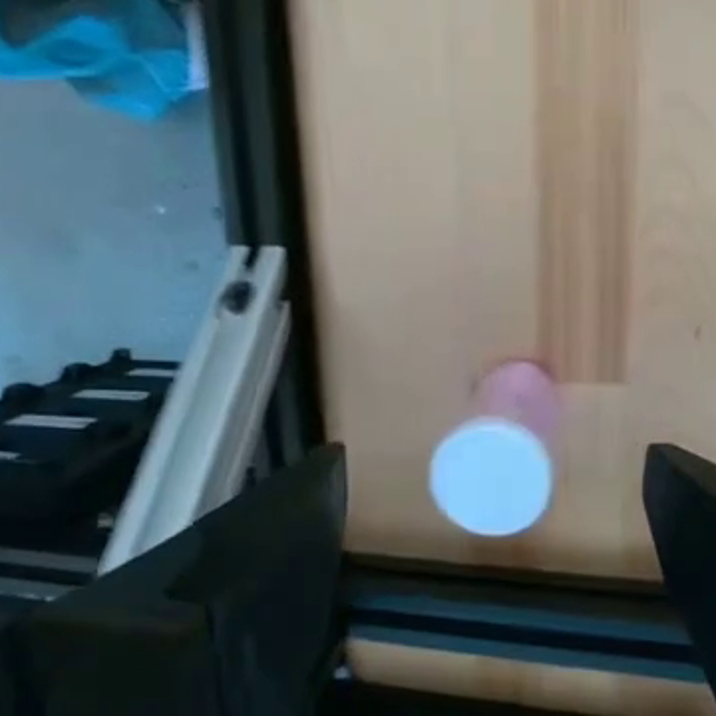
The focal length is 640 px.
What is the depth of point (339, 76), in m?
0.187
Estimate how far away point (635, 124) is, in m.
0.170
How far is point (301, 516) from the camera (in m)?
0.080
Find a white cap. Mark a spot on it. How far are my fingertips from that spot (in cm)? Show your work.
Where the fingertips would meet: at (509, 462), depth ≈ 10.9 cm
White cap: at (490, 464), depth ≈ 13.5 cm
Ahead = object depth − fingertip depth = 13.5 − 10.9 = 2.6 cm
Right of the fingertips ≈ -0.1 cm
Down from the fingertips ≈ 0.5 cm
Total distance = √(ahead² + right² + down²) = √(2.6² + (-0.1)² + 0.5²) = 2.6 cm
